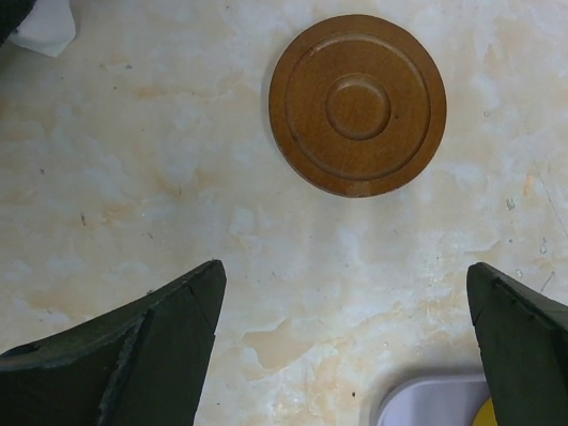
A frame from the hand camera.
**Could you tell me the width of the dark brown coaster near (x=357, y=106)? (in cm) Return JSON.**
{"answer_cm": 10.8}

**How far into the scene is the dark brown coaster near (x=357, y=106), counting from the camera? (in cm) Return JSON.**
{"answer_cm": 25.6}

